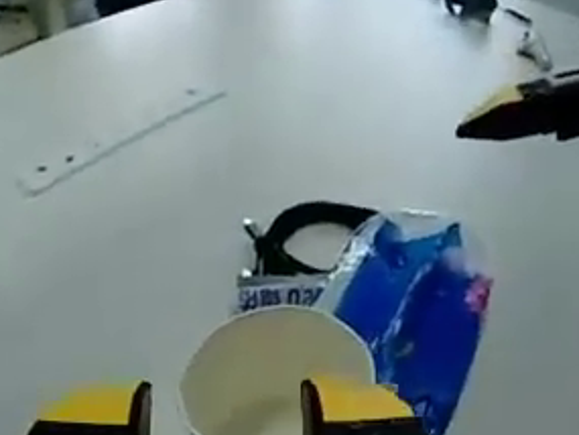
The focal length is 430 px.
* **depth diff the blue pack at pixel 409,307 - the paper cup at pixel 277,393:** 0.056 m
* **camera proximity the spot at 563,366 vs the spot at 319,163:** the spot at 563,366
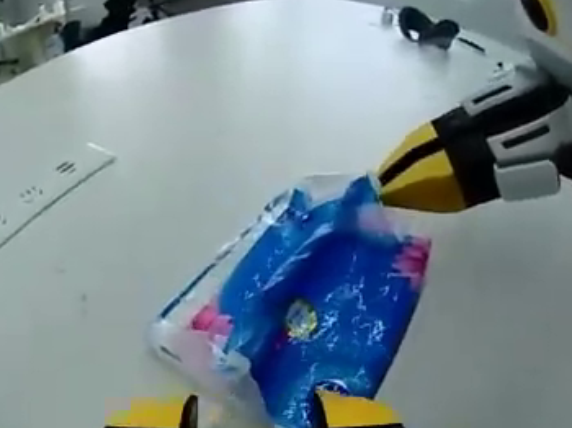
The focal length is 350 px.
* **camera proximity the white table at pixel 13,387 vs the spot at 494,206:** the white table at pixel 13,387
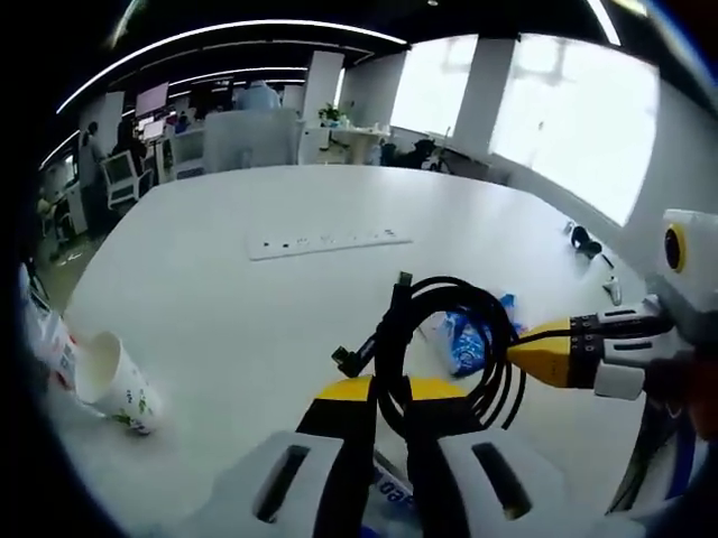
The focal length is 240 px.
* **camera proximity the spot at 401,132 vs the white power strip at pixel 328,239:** the white power strip at pixel 328,239
